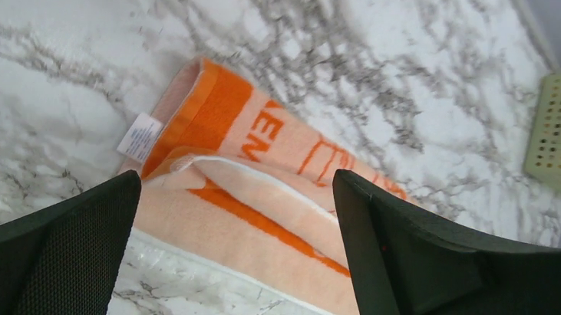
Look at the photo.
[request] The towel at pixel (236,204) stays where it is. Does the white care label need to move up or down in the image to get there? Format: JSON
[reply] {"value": "down"}
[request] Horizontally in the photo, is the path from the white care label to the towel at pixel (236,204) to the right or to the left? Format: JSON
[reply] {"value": "right"}
